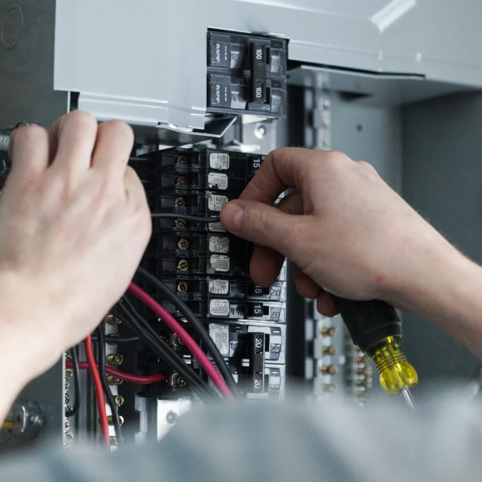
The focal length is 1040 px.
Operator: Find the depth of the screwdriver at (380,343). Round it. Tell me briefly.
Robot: The camera sees the screwdriver at (380,343) at a depth of 64 centimetres.
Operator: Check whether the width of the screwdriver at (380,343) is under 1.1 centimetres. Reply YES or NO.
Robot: NO.
